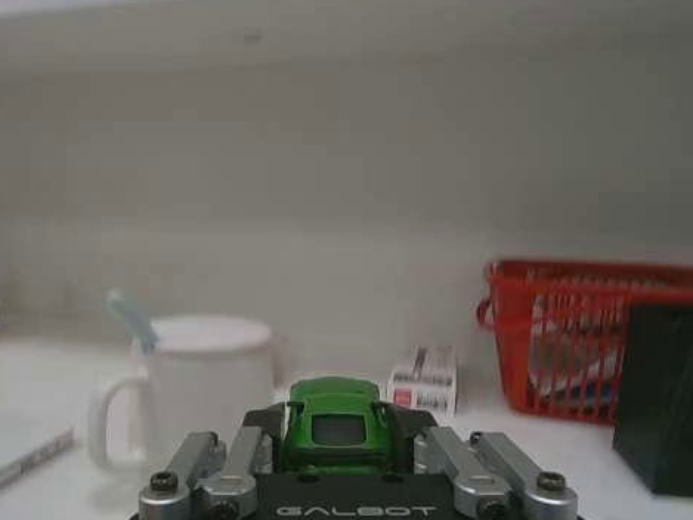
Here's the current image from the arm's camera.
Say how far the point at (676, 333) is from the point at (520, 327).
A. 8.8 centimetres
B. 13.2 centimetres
B
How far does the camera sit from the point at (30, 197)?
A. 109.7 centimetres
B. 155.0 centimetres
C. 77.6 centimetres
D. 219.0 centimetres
C
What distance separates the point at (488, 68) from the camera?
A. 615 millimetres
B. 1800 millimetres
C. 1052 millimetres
A
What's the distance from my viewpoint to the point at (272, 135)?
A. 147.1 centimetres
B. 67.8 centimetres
B
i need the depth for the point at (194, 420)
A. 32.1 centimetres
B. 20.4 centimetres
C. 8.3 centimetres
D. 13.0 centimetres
A
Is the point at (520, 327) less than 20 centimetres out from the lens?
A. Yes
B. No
B
